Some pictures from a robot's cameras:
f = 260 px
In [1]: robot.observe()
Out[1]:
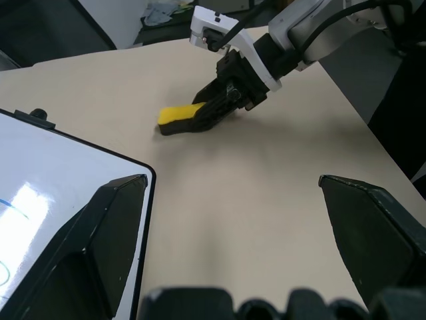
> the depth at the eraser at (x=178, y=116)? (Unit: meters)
0.331 m
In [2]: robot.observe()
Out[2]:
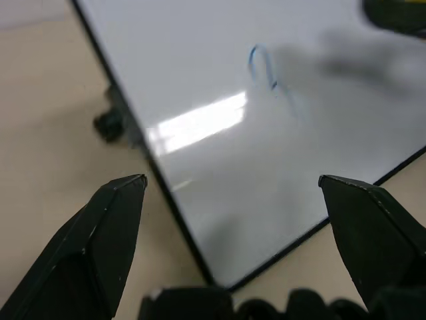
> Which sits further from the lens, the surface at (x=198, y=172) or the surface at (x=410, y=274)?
the surface at (x=198, y=172)
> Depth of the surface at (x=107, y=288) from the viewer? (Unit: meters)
0.068 m
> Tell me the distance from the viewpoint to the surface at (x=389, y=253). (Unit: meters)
0.068 m
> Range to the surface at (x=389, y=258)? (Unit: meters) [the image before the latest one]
0.065 m
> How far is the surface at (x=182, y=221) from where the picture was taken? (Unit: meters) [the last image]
0.154 m
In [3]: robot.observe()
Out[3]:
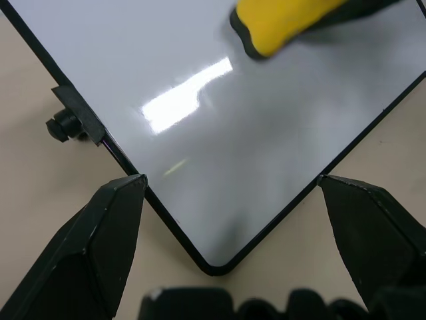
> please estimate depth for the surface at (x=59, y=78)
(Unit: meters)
0.120 m
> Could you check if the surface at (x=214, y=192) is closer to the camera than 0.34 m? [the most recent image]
yes
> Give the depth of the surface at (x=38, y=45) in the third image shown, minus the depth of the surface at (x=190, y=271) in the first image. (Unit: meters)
-0.109 m
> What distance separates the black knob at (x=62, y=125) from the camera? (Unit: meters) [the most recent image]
0.116 m
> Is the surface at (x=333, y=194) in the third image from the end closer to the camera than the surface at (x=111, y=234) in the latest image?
no
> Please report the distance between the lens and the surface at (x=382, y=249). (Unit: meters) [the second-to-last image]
0.070 m
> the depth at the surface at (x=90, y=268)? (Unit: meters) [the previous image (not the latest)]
0.061 m
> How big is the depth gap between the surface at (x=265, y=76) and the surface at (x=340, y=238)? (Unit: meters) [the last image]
0.065 m
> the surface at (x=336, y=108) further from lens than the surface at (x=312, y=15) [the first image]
yes
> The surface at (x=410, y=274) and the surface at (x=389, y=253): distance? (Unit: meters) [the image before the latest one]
0.006 m
